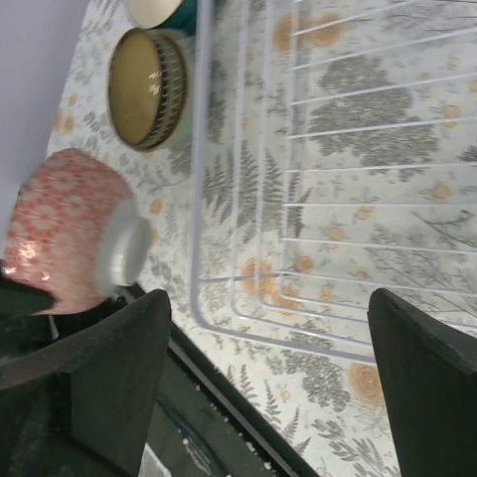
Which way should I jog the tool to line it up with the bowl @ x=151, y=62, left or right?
Left.
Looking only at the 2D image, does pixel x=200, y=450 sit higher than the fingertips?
No.
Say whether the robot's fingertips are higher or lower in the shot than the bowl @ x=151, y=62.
Lower.
